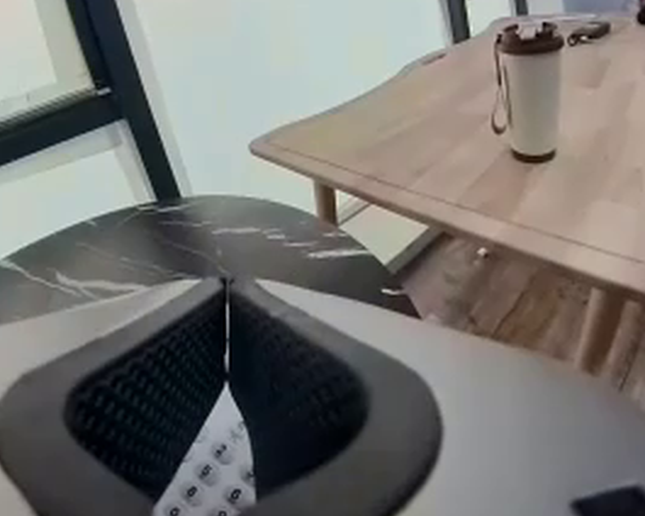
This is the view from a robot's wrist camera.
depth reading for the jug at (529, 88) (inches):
17.6
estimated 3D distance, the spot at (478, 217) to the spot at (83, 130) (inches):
36.4
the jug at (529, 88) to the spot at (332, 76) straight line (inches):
40.8
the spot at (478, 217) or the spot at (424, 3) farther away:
spot at (424, 3)
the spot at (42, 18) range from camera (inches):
25.2
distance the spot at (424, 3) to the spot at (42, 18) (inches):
66.6
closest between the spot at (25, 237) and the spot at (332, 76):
spot at (25, 237)
